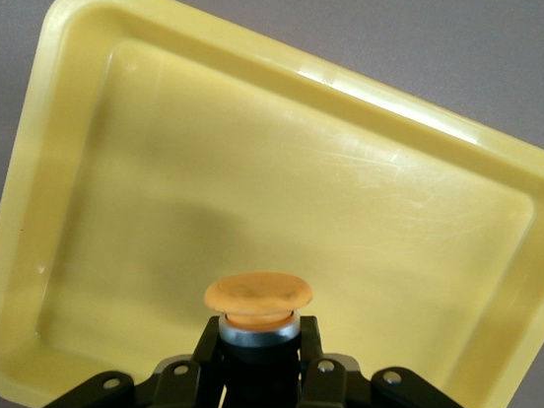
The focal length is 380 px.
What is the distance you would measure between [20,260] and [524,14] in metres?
0.332

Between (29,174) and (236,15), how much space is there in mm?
148

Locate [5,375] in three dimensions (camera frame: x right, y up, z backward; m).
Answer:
(-0.167, -0.108, -0.247)

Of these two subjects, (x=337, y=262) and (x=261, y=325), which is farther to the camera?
(x=337, y=262)

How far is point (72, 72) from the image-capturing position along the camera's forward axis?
0.695 feet

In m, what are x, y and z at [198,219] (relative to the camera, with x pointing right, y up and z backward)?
(-0.047, -0.010, -0.246)

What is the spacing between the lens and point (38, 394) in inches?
9.77

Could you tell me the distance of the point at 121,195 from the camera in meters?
0.246

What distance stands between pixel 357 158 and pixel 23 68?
0.209 m

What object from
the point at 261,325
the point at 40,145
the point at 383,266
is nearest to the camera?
the point at 261,325

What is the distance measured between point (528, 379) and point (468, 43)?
23.1cm

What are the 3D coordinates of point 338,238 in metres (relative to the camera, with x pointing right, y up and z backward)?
(0.043, -0.022, -0.244)

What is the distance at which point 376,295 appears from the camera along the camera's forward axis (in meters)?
0.251

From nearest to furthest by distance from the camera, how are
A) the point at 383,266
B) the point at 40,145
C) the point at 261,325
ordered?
the point at 261,325
the point at 40,145
the point at 383,266

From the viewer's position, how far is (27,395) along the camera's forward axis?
248mm

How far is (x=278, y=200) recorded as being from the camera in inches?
9.47

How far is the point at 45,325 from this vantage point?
26.9cm

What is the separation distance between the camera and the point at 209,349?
134 millimetres

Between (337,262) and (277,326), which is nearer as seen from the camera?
(277,326)

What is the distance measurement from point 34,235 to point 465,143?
25.9cm

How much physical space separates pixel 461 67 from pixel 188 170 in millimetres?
177

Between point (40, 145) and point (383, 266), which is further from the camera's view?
point (383, 266)

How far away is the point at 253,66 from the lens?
0.205 metres
